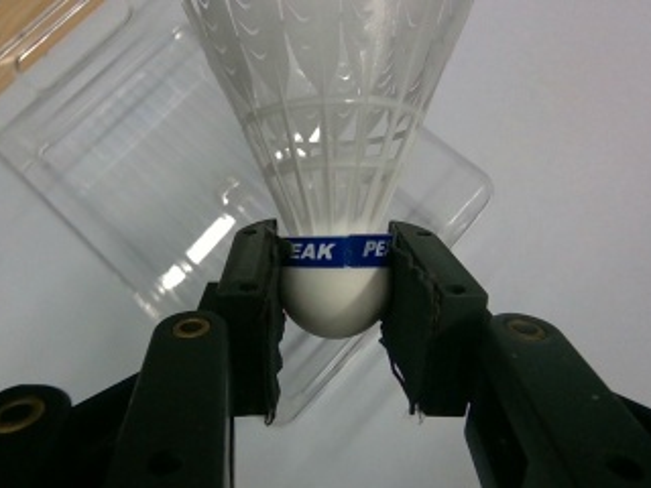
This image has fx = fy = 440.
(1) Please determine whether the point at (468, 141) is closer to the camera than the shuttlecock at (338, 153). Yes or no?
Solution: No
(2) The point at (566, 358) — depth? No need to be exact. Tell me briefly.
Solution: It's about 3 in away.
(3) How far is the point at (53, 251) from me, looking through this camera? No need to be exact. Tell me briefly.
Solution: 11 in, roughly.
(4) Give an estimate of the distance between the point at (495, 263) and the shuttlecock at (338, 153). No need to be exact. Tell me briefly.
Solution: Close to 9 in.
